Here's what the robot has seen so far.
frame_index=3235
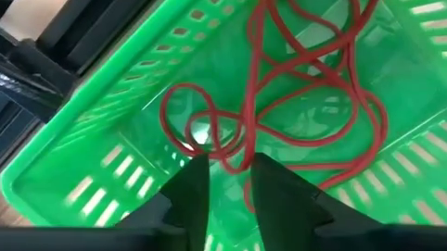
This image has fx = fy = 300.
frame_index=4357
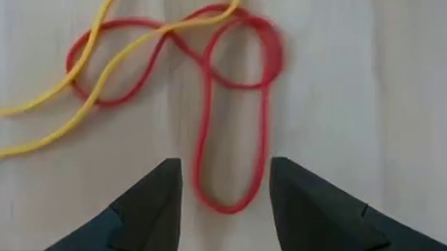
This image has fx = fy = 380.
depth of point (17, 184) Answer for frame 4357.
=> 0.113m
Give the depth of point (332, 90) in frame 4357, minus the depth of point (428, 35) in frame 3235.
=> 0.031m
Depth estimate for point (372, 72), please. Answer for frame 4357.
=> 0.148m
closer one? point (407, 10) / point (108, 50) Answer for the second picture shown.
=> Point (108, 50)
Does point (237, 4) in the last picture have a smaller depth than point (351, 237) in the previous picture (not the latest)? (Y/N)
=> N
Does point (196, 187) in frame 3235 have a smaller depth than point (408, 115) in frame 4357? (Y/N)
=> Y
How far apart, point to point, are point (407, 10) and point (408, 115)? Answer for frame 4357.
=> 0.041m
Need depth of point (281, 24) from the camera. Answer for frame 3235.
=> 0.119m
